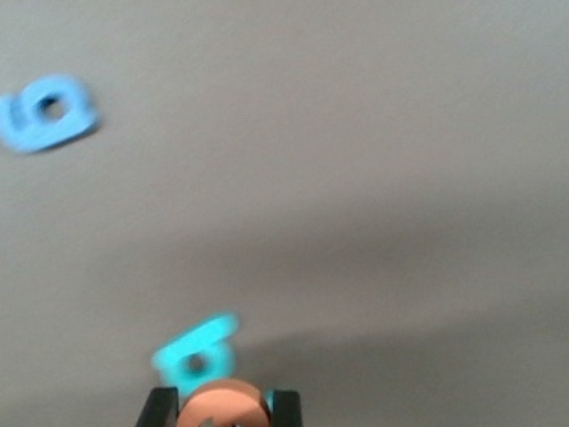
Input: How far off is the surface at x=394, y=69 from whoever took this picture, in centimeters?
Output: 23.9
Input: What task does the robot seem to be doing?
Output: It seems to be picking up or placing small colourful letter- or number-shaped pieces on a flat surface.
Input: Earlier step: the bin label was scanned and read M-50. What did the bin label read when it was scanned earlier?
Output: The bin label read M-50.
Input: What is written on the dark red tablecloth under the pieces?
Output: The surface isn't dark red but a plain greyish colour, and no writing can be seen on it.
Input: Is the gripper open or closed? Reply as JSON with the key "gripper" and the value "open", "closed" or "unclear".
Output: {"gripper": "open"}
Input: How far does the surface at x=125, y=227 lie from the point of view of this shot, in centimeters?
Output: 23.0
